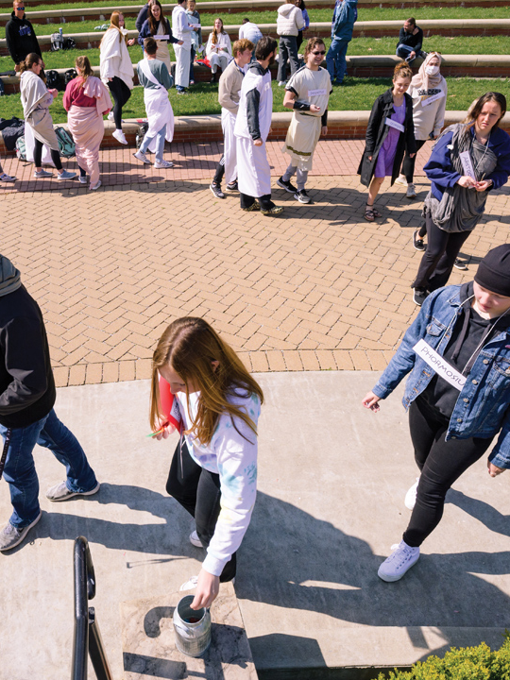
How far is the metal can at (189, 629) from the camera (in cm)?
235.7
